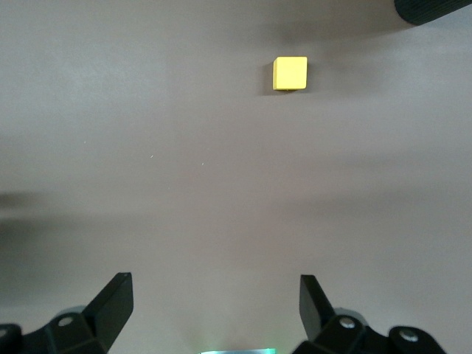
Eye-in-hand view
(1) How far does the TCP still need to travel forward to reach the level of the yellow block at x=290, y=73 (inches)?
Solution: 13.0 in
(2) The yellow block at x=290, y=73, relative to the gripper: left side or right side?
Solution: right
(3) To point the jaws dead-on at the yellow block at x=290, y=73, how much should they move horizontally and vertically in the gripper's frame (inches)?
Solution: 4.0 in to the right, then 7.7 in up
